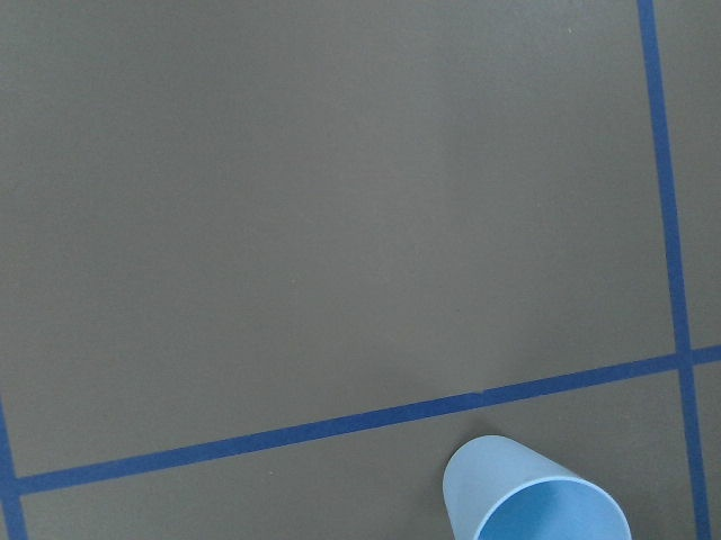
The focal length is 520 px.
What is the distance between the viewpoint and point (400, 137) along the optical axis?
300 mm

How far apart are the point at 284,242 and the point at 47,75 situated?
15.3 centimetres

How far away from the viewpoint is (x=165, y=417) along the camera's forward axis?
0.965ft

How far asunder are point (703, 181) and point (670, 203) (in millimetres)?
26

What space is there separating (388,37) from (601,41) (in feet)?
0.422

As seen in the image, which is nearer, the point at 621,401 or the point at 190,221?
the point at 190,221

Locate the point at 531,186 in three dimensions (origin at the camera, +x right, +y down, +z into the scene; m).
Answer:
(0.101, -0.051, 0.310)

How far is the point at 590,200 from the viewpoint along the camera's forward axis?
31.5 cm

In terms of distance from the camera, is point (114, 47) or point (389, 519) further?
point (389, 519)

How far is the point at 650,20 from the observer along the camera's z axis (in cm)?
31.4

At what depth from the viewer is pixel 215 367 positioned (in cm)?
29.6

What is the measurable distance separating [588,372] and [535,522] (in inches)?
3.67

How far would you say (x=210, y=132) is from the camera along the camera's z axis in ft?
0.948

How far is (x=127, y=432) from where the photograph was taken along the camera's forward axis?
0.292m

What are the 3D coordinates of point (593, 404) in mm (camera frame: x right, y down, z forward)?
(143, 81, 321)

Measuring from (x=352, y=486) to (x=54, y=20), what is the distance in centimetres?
30.7

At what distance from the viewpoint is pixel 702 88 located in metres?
0.320

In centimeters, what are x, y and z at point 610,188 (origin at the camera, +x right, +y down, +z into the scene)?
(15.1, -5.1, 31.6)

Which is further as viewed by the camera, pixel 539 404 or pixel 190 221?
pixel 539 404

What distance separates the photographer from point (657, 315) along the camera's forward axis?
0.323 metres

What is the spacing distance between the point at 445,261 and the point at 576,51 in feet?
0.484
